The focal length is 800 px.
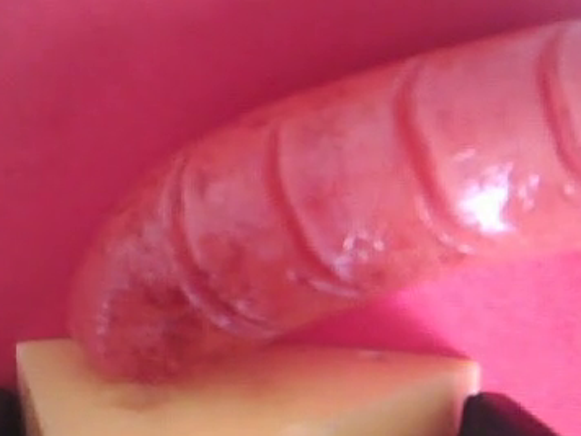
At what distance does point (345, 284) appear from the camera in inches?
3.63

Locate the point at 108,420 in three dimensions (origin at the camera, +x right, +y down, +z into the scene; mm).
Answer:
(-21, 24, 93)

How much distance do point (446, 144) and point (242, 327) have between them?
3.0 cm

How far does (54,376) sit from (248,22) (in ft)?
0.170

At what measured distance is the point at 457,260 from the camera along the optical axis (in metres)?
0.093

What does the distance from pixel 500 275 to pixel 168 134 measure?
5.1 cm

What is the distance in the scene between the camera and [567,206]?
0.296ft

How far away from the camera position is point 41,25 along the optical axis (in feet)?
0.332

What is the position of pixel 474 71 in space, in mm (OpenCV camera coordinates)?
(20, -16, 90)

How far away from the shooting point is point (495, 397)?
10.8cm

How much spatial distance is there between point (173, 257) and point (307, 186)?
0.017 metres

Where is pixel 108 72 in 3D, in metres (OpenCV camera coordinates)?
(-0.024, -0.019, 0.104)

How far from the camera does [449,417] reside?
0.112m

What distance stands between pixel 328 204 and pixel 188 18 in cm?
3.3

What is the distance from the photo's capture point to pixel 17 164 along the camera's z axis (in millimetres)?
105

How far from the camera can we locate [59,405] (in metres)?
0.095

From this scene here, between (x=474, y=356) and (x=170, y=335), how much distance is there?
0.163 feet

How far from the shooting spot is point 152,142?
0.107 meters
